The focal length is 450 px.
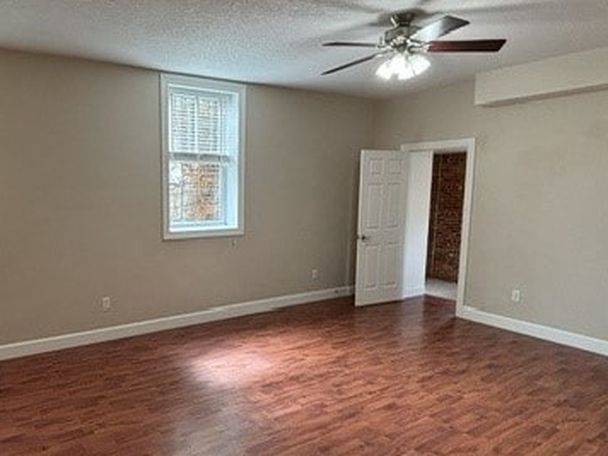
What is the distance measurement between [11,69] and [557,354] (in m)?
5.27

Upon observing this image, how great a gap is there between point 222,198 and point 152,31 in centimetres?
215

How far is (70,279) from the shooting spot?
3.74m

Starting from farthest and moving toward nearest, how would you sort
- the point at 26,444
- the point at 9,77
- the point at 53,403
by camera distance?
1. the point at 9,77
2. the point at 53,403
3. the point at 26,444

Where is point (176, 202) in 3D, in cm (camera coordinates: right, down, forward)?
(-136, -26, 455)

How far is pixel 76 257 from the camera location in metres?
3.76

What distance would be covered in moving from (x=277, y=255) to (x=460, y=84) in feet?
8.95

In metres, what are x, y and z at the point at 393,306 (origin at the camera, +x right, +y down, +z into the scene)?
(1.03, 0.99, 5.93)

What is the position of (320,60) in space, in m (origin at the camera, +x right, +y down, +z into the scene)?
(0.09, -1.47, 4.15)

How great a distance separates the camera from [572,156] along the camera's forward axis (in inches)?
185

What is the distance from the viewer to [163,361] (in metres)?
3.60

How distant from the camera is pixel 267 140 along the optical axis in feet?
16.9

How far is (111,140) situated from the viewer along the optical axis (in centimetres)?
391

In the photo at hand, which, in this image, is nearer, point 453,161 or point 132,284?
point 132,284

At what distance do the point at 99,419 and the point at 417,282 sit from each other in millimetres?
4968

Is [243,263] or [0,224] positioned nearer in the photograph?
[0,224]

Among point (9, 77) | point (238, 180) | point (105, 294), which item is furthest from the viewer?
point (238, 180)

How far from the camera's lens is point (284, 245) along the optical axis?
5480mm

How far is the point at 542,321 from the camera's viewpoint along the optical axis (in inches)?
195

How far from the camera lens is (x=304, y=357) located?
3950 mm

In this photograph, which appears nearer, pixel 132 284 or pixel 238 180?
pixel 132 284

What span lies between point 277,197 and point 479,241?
2218 millimetres

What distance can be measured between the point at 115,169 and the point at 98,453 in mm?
2530
